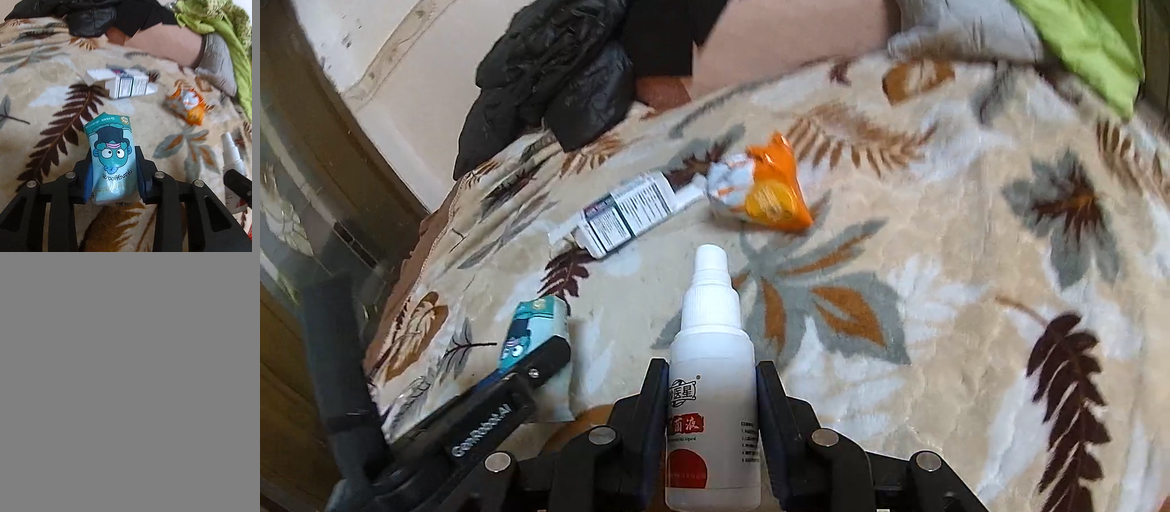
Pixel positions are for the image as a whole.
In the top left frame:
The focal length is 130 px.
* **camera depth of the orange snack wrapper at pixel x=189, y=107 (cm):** 20
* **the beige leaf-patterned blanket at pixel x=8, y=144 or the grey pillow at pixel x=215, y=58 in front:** beige leaf-patterned blanket
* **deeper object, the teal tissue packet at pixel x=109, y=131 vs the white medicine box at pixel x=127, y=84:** white medicine box
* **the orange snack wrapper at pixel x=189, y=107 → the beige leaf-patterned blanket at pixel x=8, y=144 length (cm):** 27
